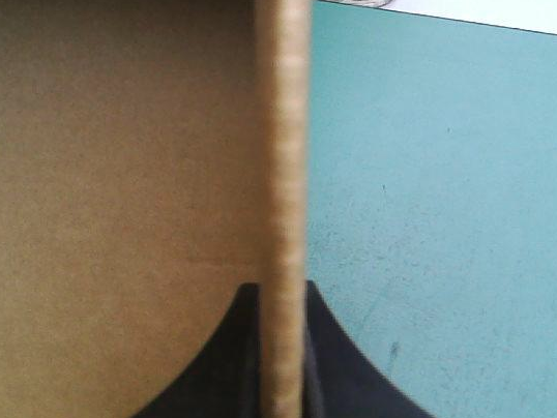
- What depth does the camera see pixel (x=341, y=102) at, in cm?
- 52.6 centimeters or so.
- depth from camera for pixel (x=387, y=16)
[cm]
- 56.7 centimeters, roughly.
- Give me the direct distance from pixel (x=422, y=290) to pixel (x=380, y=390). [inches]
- Approximately 15.1 inches.
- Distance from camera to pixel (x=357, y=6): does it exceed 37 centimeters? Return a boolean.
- True
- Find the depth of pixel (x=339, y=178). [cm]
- That's 49.2 centimeters.
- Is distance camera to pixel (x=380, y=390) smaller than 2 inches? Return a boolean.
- False
